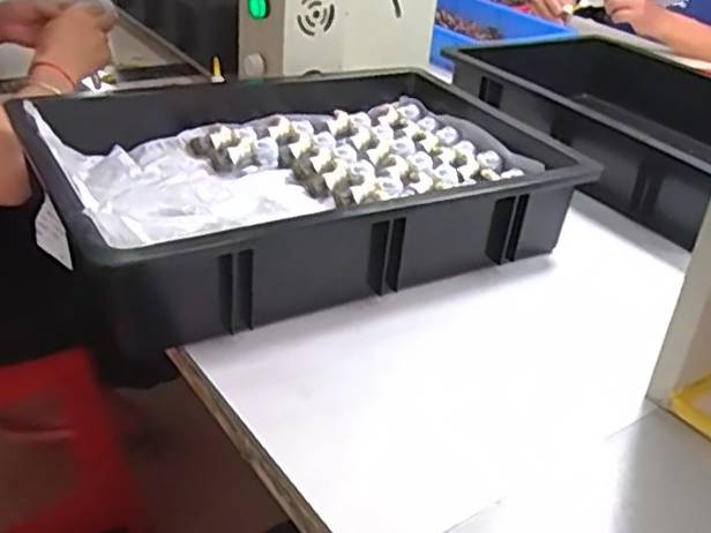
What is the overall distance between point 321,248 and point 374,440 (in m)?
0.145

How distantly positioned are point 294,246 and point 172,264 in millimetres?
89

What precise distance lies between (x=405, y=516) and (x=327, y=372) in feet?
0.462

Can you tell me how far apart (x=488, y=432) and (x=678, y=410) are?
136 mm

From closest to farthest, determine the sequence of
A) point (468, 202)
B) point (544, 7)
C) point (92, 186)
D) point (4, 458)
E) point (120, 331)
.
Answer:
point (120, 331) < point (468, 202) < point (92, 186) < point (4, 458) < point (544, 7)

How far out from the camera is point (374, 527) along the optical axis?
0.423 m

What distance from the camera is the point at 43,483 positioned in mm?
1330

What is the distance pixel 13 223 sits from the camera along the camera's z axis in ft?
3.137

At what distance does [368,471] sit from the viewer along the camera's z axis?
0.462 m

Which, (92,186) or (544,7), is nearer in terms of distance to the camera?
(92,186)

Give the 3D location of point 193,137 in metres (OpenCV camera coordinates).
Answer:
(-0.158, -0.126, 0.754)

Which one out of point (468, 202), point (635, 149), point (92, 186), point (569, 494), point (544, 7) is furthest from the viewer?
point (544, 7)

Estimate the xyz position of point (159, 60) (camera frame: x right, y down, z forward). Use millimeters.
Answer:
(-276, -292, 1092)

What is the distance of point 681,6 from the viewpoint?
143.3 centimetres

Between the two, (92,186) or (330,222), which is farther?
(92,186)

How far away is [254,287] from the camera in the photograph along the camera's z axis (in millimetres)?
547

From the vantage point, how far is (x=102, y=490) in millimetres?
1419

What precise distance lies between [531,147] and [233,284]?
33.0 centimetres

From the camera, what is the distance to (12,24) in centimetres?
101.3

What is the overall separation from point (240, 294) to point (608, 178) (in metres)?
0.426

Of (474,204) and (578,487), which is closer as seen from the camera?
(578,487)

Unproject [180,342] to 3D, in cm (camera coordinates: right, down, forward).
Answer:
(-12.4, 5.4, 54.8)

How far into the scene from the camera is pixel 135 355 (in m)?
0.545
